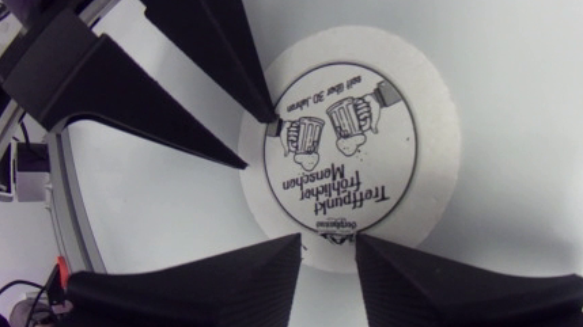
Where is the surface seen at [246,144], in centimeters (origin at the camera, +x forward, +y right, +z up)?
(15.1, -2.2, 0.9)

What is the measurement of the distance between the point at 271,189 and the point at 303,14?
83 millimetres

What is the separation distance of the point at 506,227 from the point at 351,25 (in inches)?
3.91

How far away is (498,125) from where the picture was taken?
8.6 centimetres

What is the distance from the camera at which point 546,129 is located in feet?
0.25

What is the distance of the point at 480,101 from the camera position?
0.09 m

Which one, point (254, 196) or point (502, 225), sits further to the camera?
point (254, 196)

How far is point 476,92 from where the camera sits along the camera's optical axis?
0.296 feet

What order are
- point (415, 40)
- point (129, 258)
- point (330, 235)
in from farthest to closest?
point (129, 258) > point (330, 235) > point (415, 40)

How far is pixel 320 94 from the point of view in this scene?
0.13 m

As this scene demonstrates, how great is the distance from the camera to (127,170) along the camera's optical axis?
9.39 inches

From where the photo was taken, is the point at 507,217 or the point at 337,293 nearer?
the point at 507,217

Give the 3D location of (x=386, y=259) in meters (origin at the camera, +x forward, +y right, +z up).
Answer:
(0.076, 0.024, -0.026)

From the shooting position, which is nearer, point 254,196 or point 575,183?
point 575,183

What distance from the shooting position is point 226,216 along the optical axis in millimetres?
161

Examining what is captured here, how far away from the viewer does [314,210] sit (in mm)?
127

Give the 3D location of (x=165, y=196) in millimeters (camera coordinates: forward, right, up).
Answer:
(199, -87, -22)

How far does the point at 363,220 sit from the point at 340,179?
1.8cm

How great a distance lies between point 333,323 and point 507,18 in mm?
143

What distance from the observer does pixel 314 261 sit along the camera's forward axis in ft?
0.42

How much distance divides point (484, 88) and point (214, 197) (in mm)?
141

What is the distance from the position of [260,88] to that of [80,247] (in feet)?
1.03

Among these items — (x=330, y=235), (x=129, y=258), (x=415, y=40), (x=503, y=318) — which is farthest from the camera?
(x=129, y=258)
